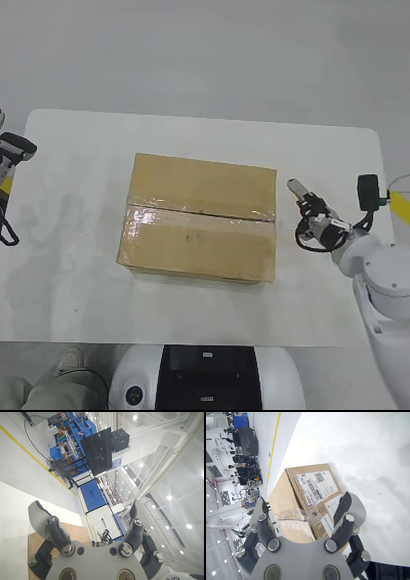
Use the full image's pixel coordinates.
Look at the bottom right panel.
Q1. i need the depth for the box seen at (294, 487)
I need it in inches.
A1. 6 in

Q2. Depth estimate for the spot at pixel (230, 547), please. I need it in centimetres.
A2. 491 cm

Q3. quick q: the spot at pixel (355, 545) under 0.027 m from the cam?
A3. no

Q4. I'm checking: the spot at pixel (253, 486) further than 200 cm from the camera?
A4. yes

